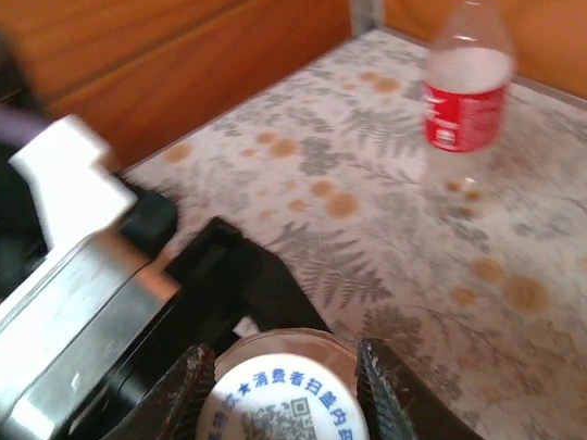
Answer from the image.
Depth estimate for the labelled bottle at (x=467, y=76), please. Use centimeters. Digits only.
34.4

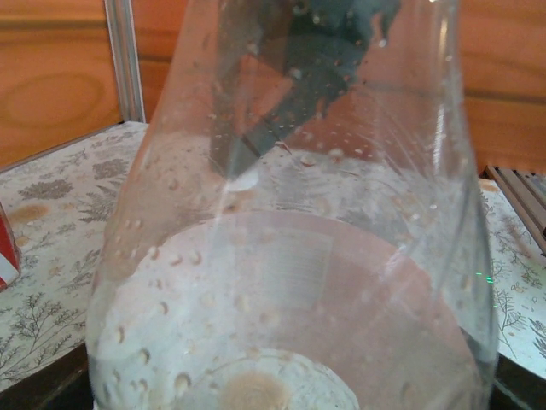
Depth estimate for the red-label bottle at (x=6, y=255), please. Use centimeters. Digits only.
27.5

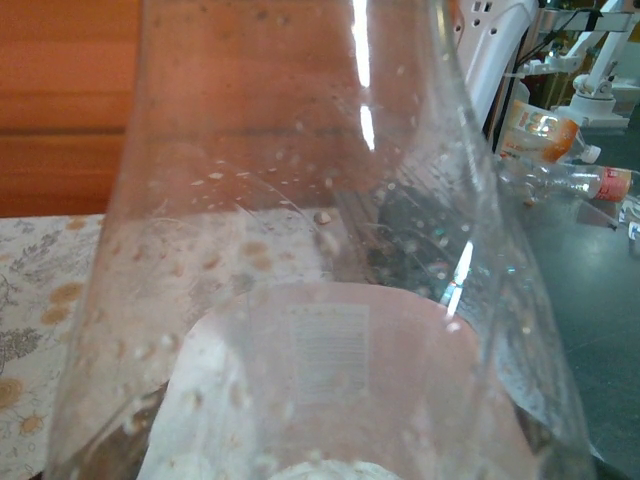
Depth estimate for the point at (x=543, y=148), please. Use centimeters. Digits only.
74.8

